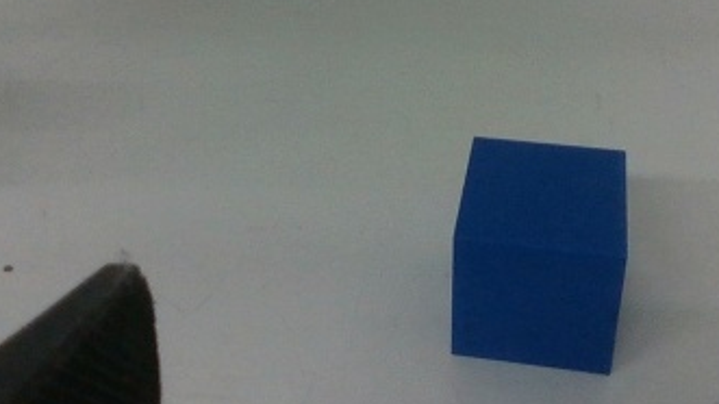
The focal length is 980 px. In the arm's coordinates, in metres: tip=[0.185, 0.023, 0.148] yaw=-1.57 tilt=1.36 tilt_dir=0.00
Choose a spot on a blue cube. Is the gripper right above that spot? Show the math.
Blue cube: pixel (539, 257)
Spot straight below the gripper: below the picture
Error right in the picture ~ 0.032 m
Error up in the picture ~ 0.125 m
Picture right, in the arm's axes = (cos(yaw), sin(yaw)) = (cos(-1.57), sin(-1.57)) = (0.001, -1.000)
Picture up, in the arm's axes = (-sin(yaw), cos(yaw)) = (1.000, 0.001)
Move = error right * picture right + error up * picture up = 0.032 * (0.001, -1.000) + 0.125 * (1.000, 0.001) = (0.125, -0.032) m
Goal = tip + move = (0.185, 0.023) + (0.125, -0.032) = (0.310, -0.009) m
Distance to move = sqrt(0.125**2 + (-0.032)**2) = 0.129 m
Lined up (within 0.02 m)? 0.129 >= 0.02, so no
